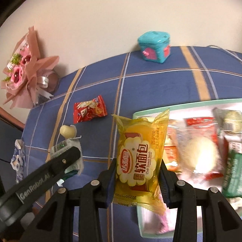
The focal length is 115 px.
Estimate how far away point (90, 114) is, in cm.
25.7
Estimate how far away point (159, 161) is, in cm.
9.5
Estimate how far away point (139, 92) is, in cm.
26.3
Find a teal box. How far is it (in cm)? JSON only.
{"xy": [154, 46], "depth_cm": 23.9}
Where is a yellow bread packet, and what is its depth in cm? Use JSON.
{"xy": [139, 156], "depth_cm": 9.2}
